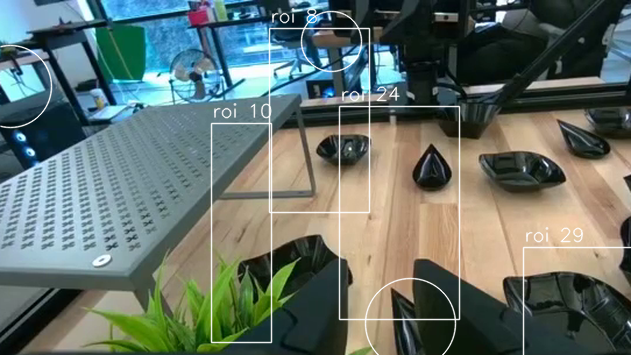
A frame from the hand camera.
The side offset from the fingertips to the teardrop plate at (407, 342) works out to 33 mm to the right.
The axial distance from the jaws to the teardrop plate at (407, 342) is 135 mm.
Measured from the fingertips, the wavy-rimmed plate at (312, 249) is 243 mm away.
